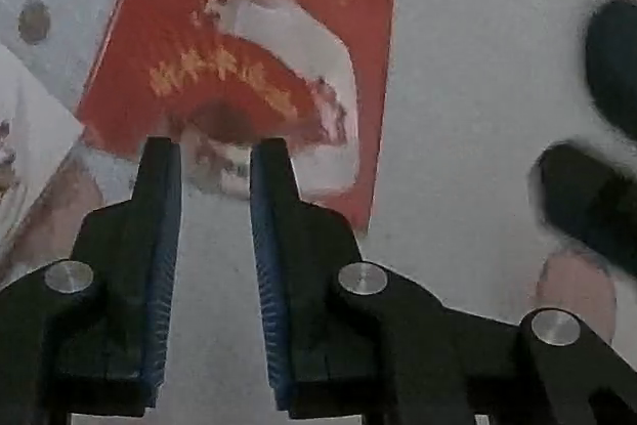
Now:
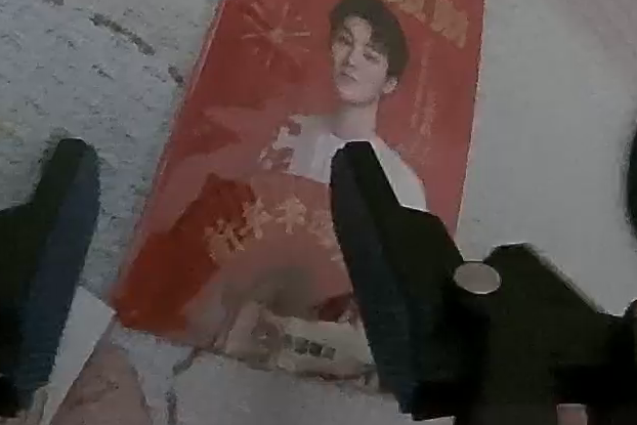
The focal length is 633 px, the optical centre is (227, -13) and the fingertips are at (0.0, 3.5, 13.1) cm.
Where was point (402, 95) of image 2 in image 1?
out of view
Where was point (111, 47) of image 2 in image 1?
out of view
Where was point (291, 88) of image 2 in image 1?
out of view
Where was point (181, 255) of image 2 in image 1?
[130, 91]
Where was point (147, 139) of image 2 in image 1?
[100, 2]
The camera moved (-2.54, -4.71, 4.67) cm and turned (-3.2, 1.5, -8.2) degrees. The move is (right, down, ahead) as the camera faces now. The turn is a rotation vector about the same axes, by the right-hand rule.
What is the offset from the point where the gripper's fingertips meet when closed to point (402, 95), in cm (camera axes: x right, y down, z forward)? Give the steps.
In image 1: out of view, so can't triangulate
Depth by eye: about 18.9 cm
Right of the camera: about 5.4 cm
Down from the camera: about 3.3 cm
From the fingertips = (right, down, depth) - fingertips = (5.4, 3.3, 18.9) - (0.0, 3.5, 13.1) = (5.4, -0.2, 5.8) cm
Would closing now pinch that exact spot? no
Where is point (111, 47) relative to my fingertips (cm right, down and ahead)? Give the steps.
In image 1: out of view, so can't triangulate
Depth by eye: about 14.8 cm
Right of the camera = (x - centre x) * depth / focal length = (111 - 227) * 14.8 / 633 = -2.7 cm
Down from the camera = (y - centre y) * depth / focal length = (47 - (-13)) * 14.8 / 633 = 1.4 cm
From the fingertips = (right, down, depth) - fingertips = (-2.7, 1.4, 14.8) - (0.0, 3.5, 13.1) = (-2.7, -2.1, 1.7) cm
Would closing now pinch that exact spot? no
